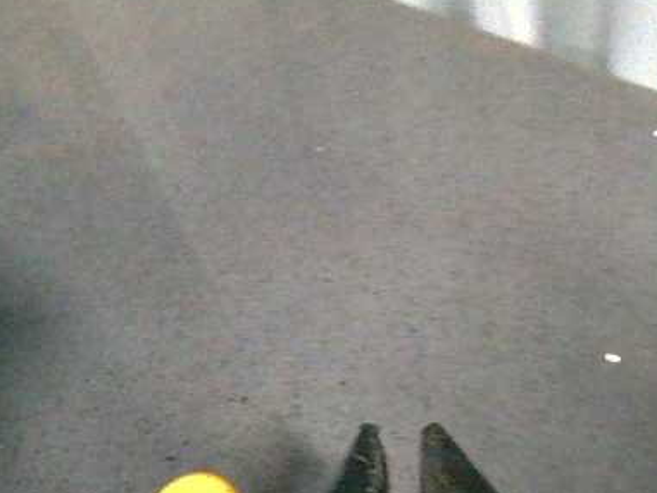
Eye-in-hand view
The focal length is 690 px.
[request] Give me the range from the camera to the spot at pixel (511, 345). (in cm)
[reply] Approximately 35.2 cm
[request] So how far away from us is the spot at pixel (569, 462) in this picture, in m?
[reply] Approximately 0.301 m
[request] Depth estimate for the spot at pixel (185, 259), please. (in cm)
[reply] Approximately 46.5 cm
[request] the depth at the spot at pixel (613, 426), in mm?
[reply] Approximately 309 mm
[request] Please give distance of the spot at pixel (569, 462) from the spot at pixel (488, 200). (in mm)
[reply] Approximately 183 mm
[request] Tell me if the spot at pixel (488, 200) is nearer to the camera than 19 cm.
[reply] No
